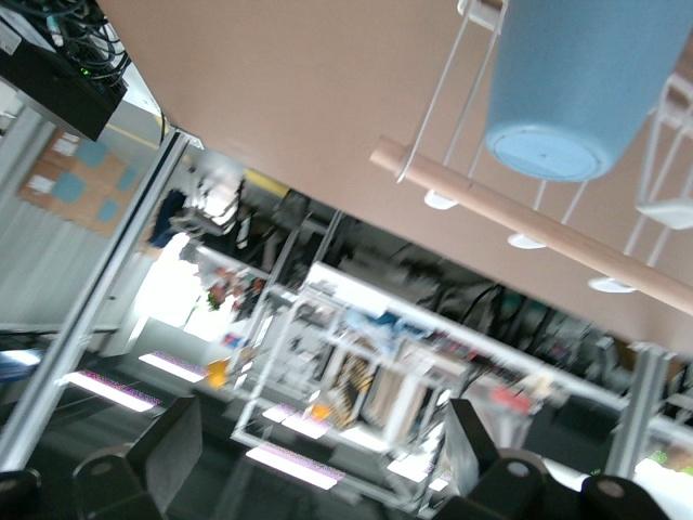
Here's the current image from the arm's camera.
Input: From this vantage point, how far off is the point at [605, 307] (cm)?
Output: 80.7 centimetres
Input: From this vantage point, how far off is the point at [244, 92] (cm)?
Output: 58.7 centimetres
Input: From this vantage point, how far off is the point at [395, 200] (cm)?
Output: 73.7 centimetres
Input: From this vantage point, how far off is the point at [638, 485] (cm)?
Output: 9.7 centimetres
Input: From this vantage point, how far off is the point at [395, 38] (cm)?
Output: 37.7 centimetres
